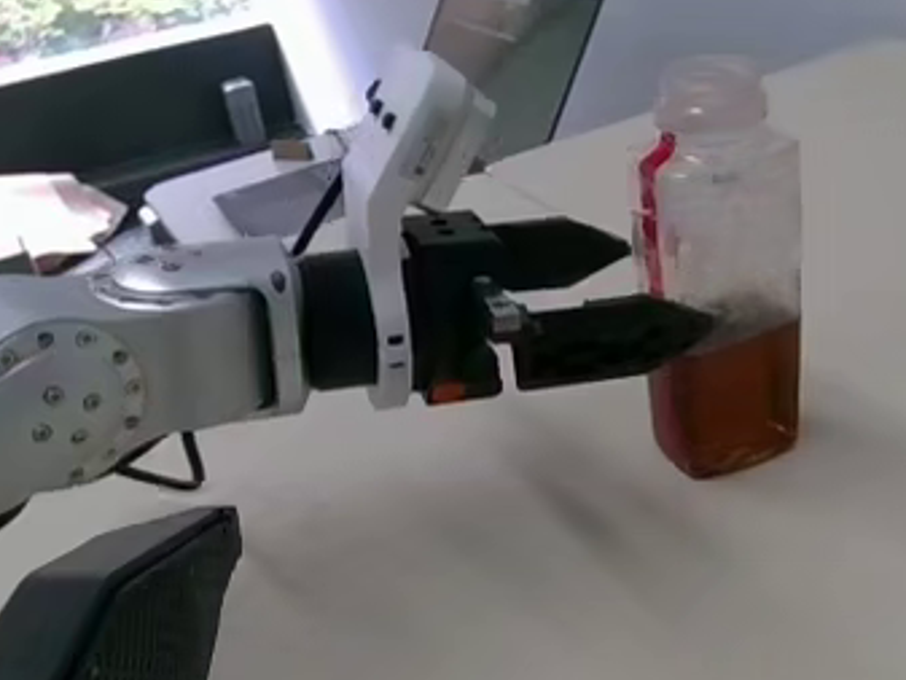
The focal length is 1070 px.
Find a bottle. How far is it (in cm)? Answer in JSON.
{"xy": [721, 176], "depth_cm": 34.4}
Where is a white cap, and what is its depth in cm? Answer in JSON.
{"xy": [708, 95], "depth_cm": 34.8}
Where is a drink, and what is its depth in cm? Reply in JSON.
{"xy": [727, 404], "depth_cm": 40.3}
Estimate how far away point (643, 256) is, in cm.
37.1
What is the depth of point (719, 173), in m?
0.344
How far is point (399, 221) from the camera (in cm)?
34.8
